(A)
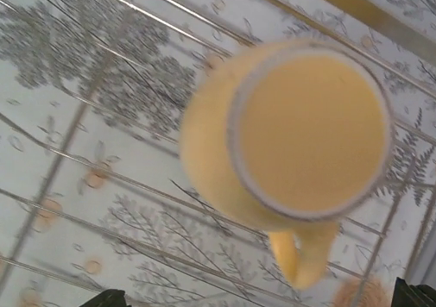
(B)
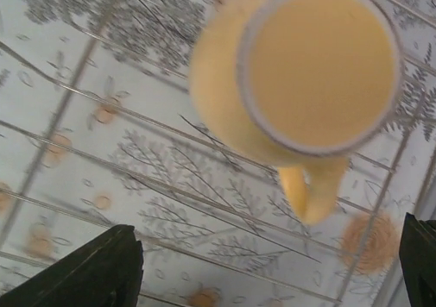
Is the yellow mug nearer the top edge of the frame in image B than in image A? yes
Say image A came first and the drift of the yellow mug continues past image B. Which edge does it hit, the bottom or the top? the top
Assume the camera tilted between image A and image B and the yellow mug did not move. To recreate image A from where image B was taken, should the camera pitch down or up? up
